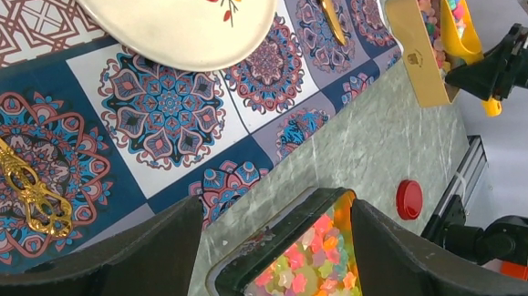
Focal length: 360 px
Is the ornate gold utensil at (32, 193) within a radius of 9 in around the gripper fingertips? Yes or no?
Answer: Yes.
